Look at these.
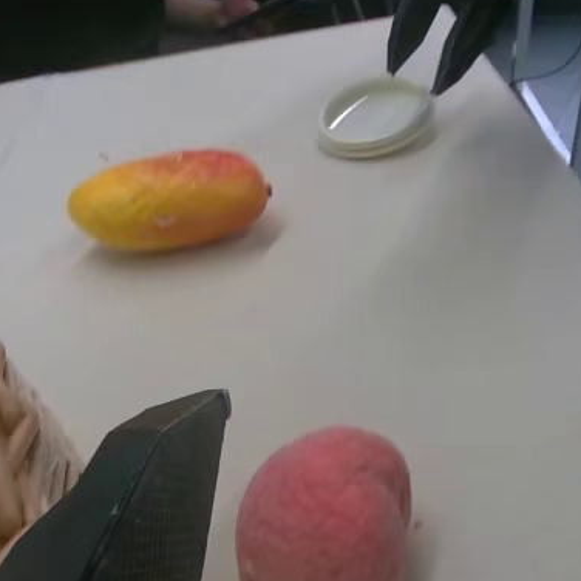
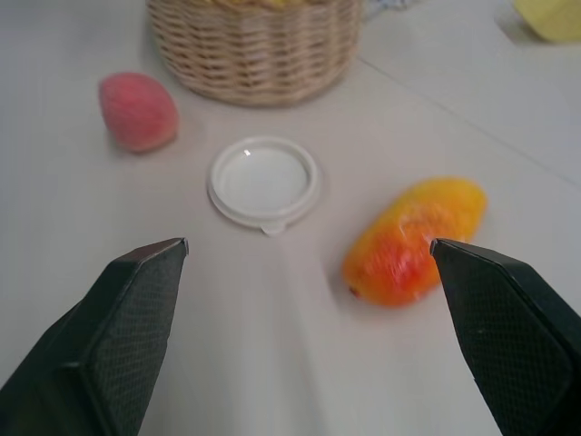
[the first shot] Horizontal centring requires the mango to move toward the right.
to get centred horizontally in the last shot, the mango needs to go left.
